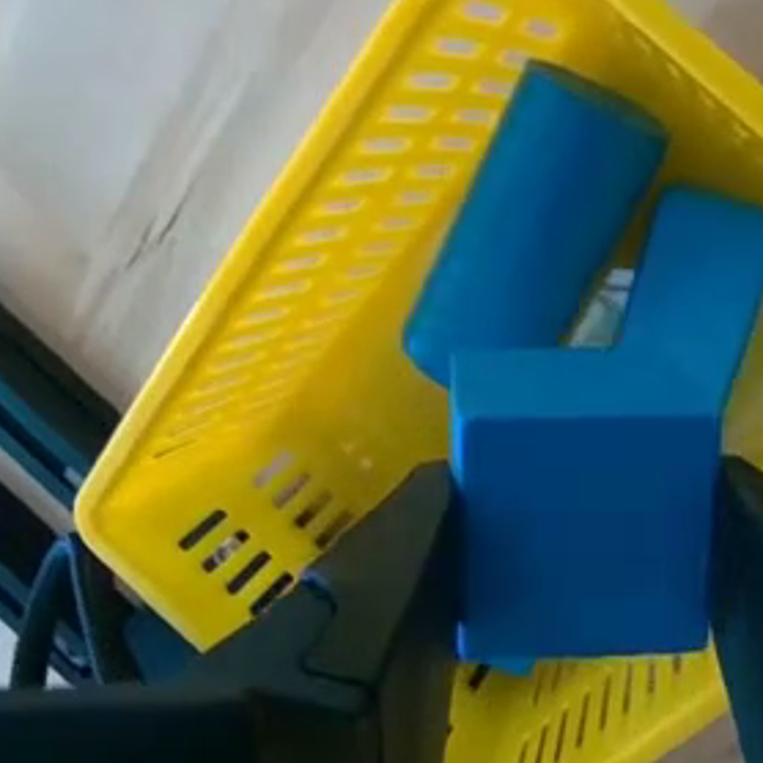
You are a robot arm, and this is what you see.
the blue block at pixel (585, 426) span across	1.0 in
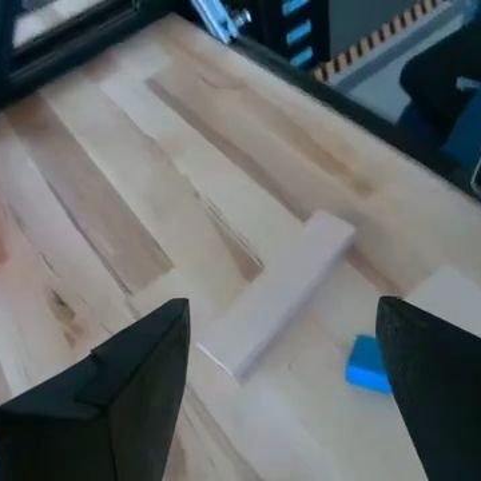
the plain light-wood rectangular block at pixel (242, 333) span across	1.3 in
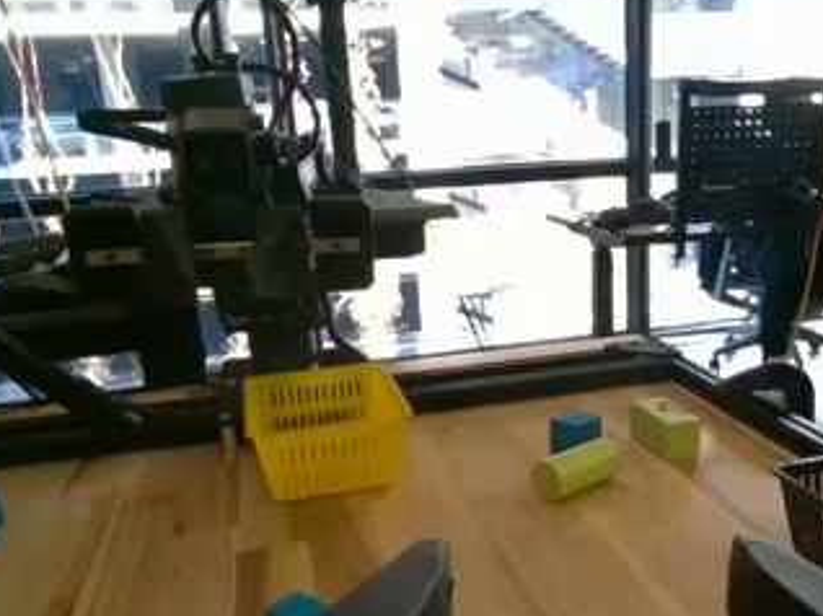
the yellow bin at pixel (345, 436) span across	4.0 in
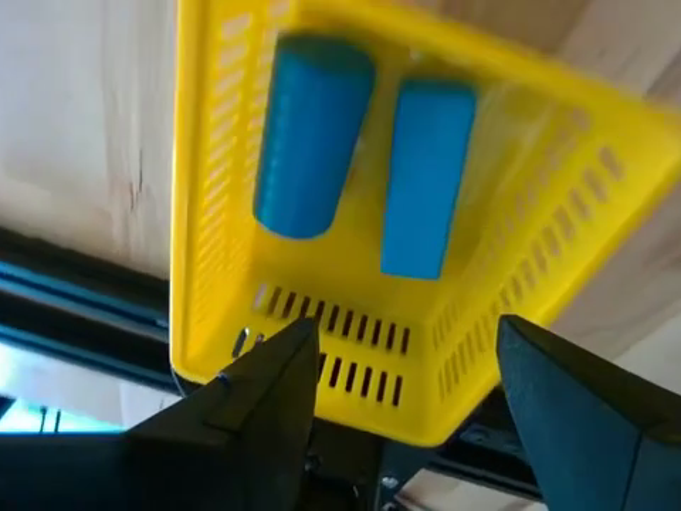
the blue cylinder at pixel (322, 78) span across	1.1 in
